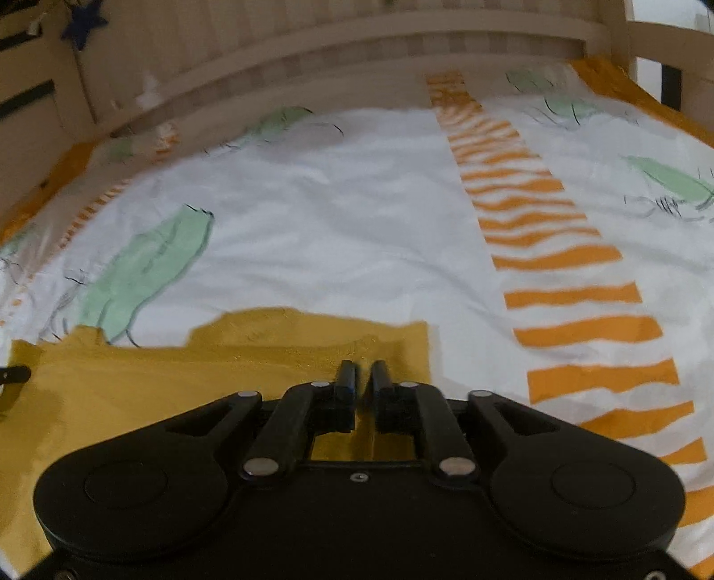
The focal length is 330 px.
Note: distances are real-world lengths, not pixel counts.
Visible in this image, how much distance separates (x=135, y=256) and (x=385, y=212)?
334mm

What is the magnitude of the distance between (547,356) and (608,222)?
153 mm

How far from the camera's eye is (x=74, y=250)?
0.459m

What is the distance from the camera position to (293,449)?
0.206ft

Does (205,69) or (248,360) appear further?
(205,69)

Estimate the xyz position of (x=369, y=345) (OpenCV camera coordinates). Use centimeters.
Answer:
(0.4, 2.6, 16.3)

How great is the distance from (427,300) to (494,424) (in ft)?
0.418

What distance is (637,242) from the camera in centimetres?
18.9

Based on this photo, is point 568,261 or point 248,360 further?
point 568,261

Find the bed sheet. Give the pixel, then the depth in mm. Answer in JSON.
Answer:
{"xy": [357, 232], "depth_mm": 266}

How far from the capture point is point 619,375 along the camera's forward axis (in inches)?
4.99

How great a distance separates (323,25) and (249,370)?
3.201ft

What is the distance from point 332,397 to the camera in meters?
0.099

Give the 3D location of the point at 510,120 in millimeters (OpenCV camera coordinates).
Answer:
(221, -252, 410)

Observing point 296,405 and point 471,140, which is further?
point 471,140

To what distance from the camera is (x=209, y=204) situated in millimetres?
417

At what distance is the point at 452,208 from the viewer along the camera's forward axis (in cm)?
27.1

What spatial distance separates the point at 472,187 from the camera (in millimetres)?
295
